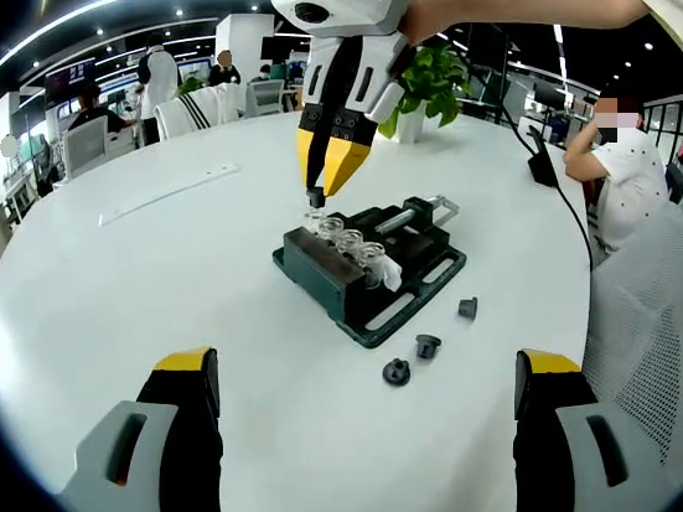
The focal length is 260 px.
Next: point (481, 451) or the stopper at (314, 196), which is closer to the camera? point (481, 451)
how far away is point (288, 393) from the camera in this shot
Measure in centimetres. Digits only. 15.2
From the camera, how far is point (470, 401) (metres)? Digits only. 0.141
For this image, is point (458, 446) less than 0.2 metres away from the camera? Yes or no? Yes.
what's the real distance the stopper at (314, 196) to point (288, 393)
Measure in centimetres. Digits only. 14.5
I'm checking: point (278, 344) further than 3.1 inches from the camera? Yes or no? Yes.
